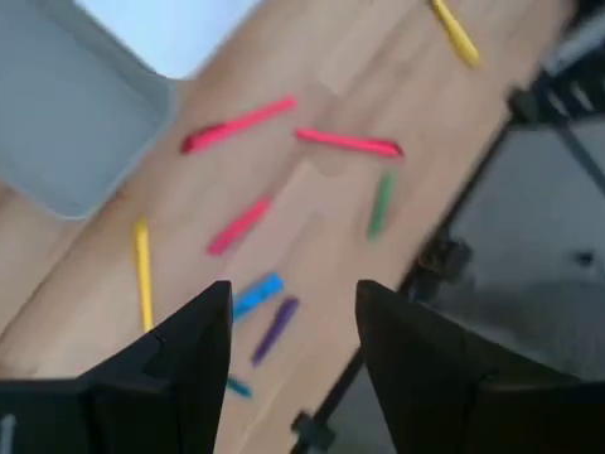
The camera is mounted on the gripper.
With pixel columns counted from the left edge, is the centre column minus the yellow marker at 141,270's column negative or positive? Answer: Positive
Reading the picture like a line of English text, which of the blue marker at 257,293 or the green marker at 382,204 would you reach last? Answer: The green marker
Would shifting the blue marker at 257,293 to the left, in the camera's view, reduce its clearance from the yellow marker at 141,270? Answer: Yes
